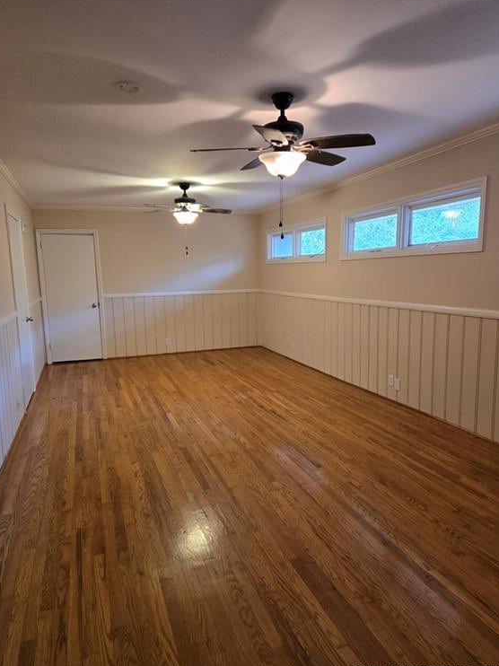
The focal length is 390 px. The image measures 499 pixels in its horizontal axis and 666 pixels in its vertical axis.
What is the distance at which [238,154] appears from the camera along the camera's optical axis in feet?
11.3

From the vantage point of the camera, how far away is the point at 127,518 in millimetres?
2341

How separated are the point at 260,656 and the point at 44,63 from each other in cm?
276

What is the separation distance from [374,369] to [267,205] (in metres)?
3.39

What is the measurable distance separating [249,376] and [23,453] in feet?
9.41

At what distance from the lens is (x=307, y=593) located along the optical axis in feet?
5.83

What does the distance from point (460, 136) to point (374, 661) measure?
11.4 feet

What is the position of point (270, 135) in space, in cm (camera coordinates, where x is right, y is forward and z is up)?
(12, 222, 112)

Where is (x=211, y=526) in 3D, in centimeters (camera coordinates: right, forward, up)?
(-22, 225, -110)

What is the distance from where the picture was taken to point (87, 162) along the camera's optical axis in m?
3.64

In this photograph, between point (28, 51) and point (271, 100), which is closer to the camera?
point (28, 51)

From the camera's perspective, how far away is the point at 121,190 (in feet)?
16.2

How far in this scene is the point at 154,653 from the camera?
4.96 feet

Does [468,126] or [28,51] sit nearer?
[28,51]

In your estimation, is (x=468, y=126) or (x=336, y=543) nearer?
(x=336, y=543)

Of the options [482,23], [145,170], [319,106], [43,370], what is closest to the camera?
[482,23]

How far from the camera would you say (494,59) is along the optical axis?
6.43 ft

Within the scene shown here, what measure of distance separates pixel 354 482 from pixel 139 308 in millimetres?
4989

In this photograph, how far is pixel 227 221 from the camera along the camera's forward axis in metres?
6.96

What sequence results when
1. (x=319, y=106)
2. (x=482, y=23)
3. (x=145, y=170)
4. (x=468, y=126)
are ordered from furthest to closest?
(x=145, y=170) > (x=468, y=126) > (x=319, y=106) > (x=482, y=23)

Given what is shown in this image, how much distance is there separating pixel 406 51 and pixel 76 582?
9.67 ft

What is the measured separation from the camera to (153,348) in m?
6.82

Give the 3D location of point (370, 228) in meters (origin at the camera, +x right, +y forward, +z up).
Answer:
(1.38, 4.48, 1.19)
